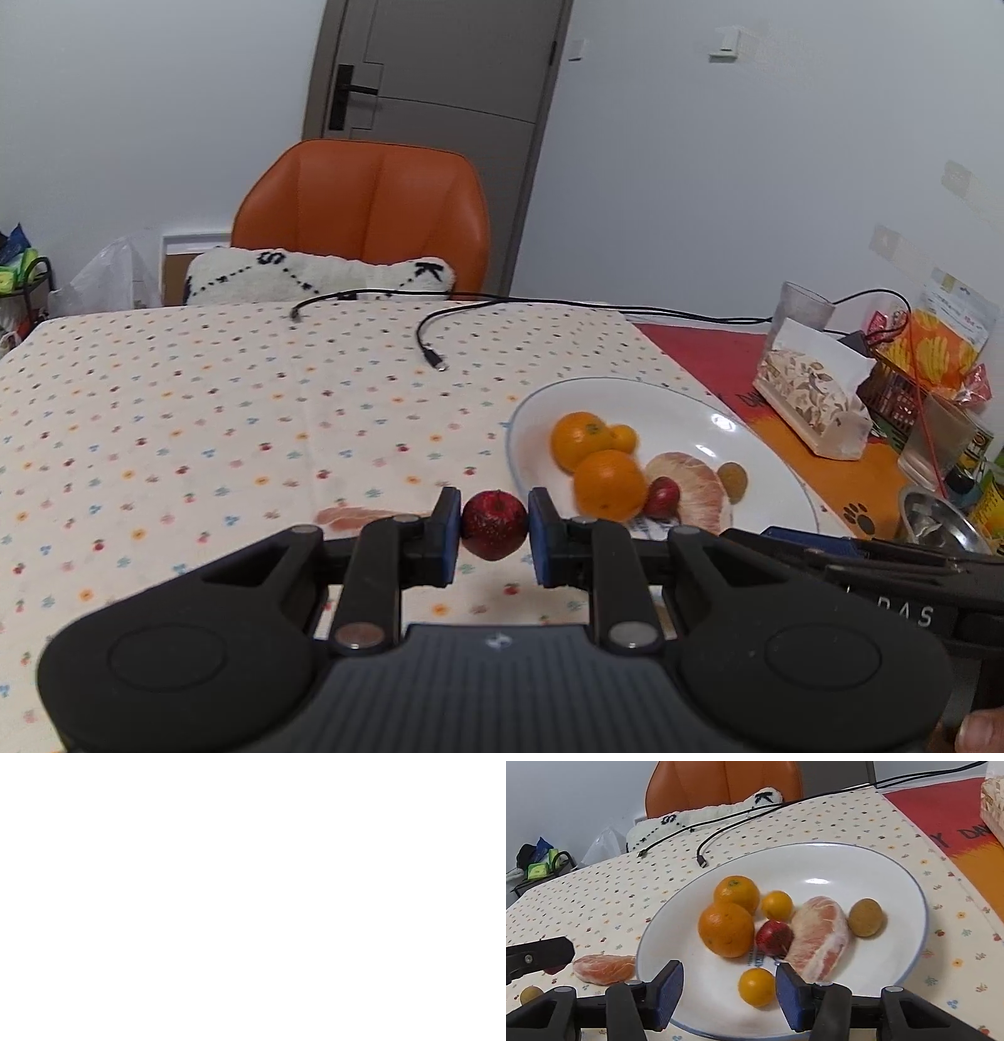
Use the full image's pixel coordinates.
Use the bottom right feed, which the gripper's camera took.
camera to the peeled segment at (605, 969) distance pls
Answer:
I'd estimate 26.2 cm.
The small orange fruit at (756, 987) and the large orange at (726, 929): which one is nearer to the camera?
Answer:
That's the small orange fruit.
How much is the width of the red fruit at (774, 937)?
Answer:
Roughly 2.6 cm.
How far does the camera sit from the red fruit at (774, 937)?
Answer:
Roughly 22.5 cm.
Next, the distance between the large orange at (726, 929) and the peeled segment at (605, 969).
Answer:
Around 11.6 cm.
